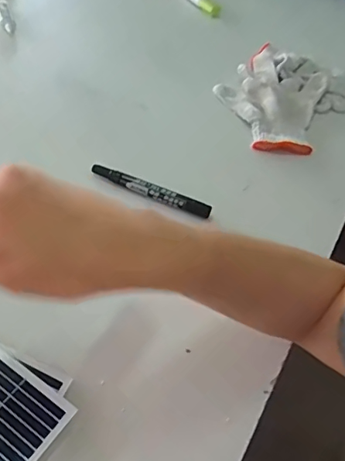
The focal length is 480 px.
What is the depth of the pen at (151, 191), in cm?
49.8
